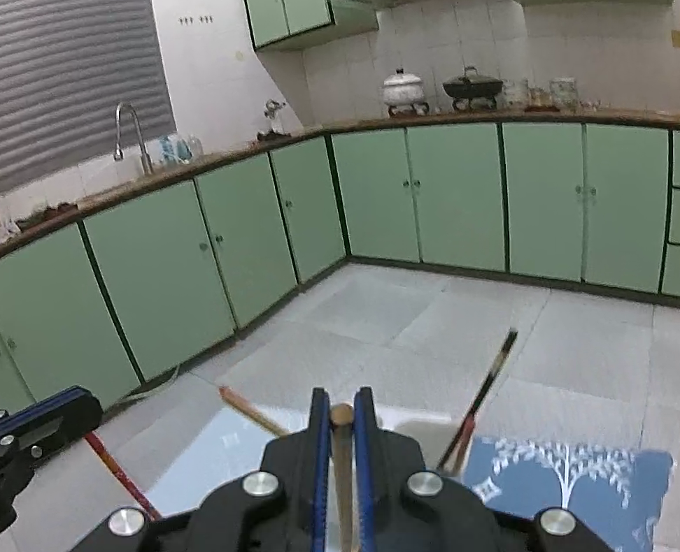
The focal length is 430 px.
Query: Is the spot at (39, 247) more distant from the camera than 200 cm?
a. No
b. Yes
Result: a
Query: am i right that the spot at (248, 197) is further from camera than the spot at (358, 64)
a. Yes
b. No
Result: b
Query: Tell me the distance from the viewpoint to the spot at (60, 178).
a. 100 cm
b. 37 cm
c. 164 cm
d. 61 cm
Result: c
